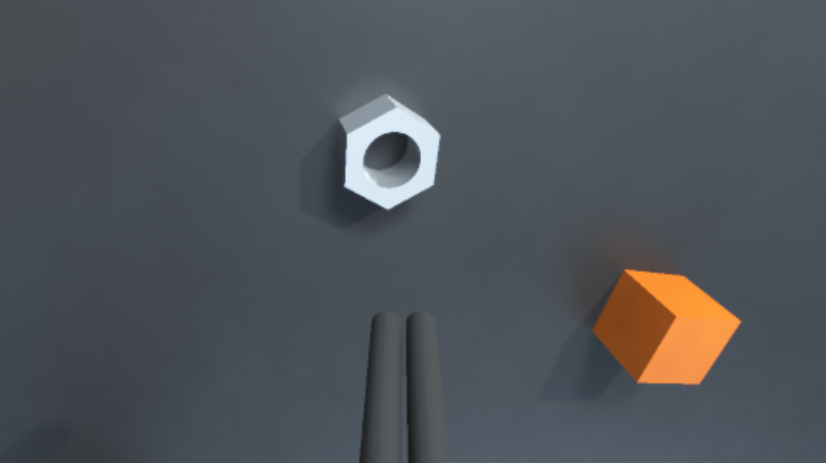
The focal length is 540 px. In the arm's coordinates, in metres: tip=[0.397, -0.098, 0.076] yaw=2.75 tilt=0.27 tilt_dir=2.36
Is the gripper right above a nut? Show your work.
Nut: at (403, 172)
Where the gripper would land: (324, 135)
Offset right in the image ≈ 0.032 m
Offset up in the image ≈ -0.017 m
Image right, in the arm's axes = (cos(yaw), sin(yaw)) = (cos(2.75), sin(2.75)) = (-0.924, 0.382)
Image up, in the arm's axes = (-sin(yaw), cos(yaw)) = (-0.382, -0.924)
Move = offset right * image right + offset up * image up = 0.032 * (-0.924, 0.382) + (-0.017) * (-0.382, -0.924) = (-0.023, 0.028) m
New position = tip + move = (0.397, -0.098) + (-0.023, 0.028) = (0.374, -0.070) m
Length of the move = sqrt((-0.023)^2 + 0.028^2) = 0.036 m
Lined up (within 0.02 m)? 0.036 >= 0.02, so no
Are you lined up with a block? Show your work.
Block: at (664, 327)
Where the gripper would land: (324, 135)
Offset right in the image ≈ 0.164 m
Offset up in the image ≈ -0.108 m
Image right, in the arm's axes = (cos(yaw), sin(yaw)) = (cos(2.75), sin(2.75)) = (-0.924, 0.382)
Image up, in the arm's axes = (-sin(yaw), cos(yaw)) = (-0.382, -0.924)
Move = offset right * image right + offset up * image up = 0.164 * (-0.924, 0.382) + (-0.108) * (-0.382, -0.924) = (-0.110, 0.162) m
New position = tip + move = (0.397, -0.098) + (-0.110, 0.162) = (0.287, 0.064) m
Length of the move = sqrt((-0.110)^2 + 0.162^2) = 0.196 m
Lined up (within 0.02 m)? 0.196 >= 0.02, so no
